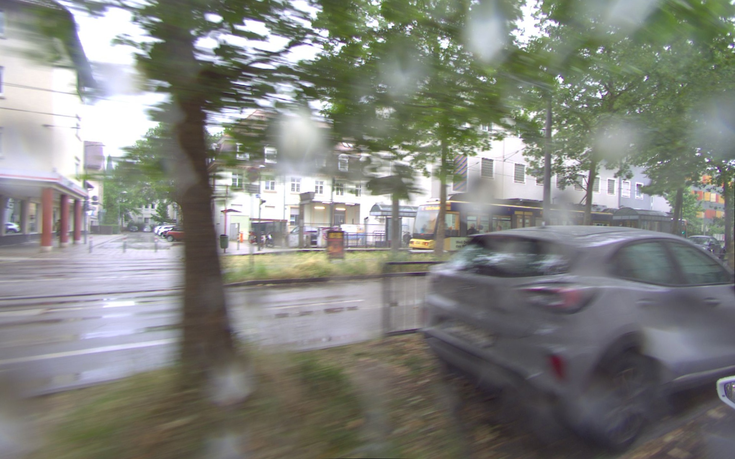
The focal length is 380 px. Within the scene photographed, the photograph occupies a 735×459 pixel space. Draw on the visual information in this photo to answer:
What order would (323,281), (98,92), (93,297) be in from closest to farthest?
1. (98,92)
2. (93,297)
3. (323,281)

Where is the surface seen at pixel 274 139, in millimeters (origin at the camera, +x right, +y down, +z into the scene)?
(-964, -896, 3782)

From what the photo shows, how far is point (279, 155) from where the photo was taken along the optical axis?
394 centimetres

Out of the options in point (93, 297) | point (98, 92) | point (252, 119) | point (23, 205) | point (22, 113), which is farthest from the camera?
point (23, 205)

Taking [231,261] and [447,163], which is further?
[447,163]

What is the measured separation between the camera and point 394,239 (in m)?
14.1

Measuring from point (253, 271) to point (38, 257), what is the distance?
39.4 feet

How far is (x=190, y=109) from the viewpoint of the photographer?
2.72 meters

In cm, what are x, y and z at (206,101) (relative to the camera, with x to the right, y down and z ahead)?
(-107, -82, 246)

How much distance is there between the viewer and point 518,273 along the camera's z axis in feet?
8.91

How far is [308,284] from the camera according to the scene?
10.6m

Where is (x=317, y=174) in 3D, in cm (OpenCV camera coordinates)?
(-53, -57, 384)

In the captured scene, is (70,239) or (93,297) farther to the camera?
(70,239)

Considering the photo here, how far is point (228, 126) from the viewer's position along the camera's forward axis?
11.2ft

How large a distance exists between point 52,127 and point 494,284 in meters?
24.1

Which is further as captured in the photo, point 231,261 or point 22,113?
point 22,113

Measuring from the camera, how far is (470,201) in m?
19.4

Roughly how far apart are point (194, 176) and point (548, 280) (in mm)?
2571

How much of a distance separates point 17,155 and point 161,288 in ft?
53.5

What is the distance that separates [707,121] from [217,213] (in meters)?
9.48

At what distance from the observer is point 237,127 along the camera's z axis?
3.51 m

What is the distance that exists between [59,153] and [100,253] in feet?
22.7

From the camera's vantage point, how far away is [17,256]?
1547cm
